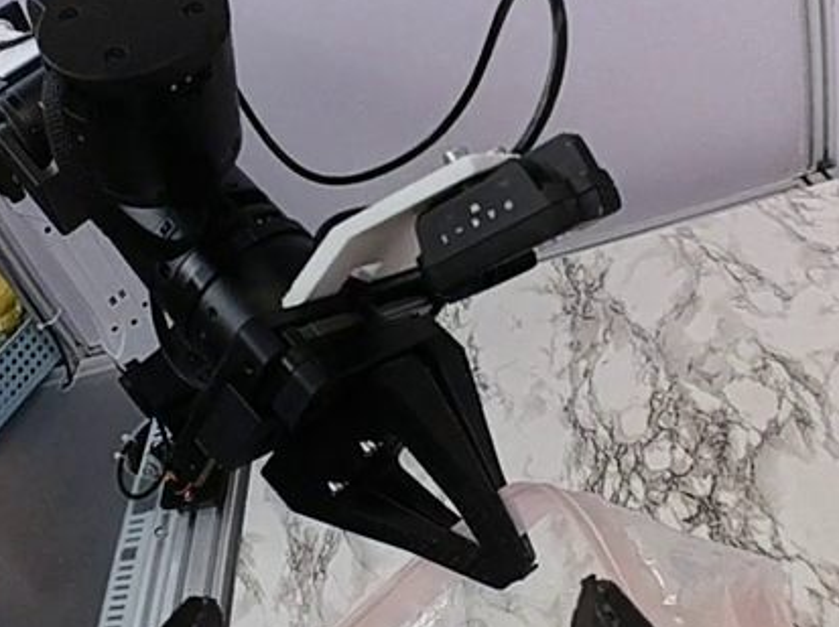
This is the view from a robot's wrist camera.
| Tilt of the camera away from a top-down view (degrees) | 52 |
